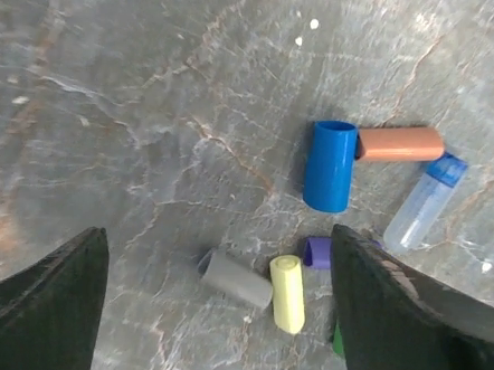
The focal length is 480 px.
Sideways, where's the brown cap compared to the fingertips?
Roughly 2.4in to the right for the brown cap.

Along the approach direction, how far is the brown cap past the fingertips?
Looks like 1.5in.

